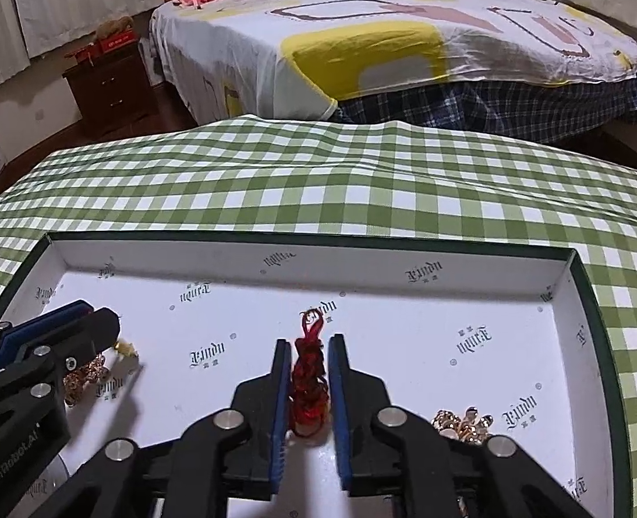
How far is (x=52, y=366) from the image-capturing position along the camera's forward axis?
0.092 metres

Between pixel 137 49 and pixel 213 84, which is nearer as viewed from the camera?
pixel 213 84

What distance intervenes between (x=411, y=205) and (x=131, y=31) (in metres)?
2.093

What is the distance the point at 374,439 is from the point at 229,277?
14.2 centimetres

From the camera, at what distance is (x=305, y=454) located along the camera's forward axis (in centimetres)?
13.0

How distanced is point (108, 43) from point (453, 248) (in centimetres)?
215.9

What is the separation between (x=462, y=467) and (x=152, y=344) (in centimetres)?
16.3

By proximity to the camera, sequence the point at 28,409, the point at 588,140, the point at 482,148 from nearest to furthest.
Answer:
1. the point at 28,409
2. the point at 482,148
3. the point at 588,140

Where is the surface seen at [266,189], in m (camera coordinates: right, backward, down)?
(-0.035, -0.242, -0.048)

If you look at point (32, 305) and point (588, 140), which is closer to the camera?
point (32, 305)

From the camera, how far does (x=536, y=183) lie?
268 millimetres

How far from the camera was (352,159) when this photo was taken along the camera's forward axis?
30.1 cm

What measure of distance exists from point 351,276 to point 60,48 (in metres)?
2.447

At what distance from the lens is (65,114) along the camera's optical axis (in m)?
1.789

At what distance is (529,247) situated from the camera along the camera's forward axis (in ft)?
0.491

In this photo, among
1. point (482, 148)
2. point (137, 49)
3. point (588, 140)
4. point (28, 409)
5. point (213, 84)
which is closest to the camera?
point (28, 409)

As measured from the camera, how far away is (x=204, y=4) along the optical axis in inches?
53.62

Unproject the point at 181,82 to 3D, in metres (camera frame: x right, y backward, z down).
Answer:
(-0.515, -1.167, -0.672)

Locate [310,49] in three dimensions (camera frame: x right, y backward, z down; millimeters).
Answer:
(-8, -341, -228)

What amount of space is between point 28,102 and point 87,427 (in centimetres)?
254.1

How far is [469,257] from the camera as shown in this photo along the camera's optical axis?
0.518 ft

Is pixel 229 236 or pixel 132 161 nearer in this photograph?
pixel 229 236

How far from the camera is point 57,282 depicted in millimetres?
213
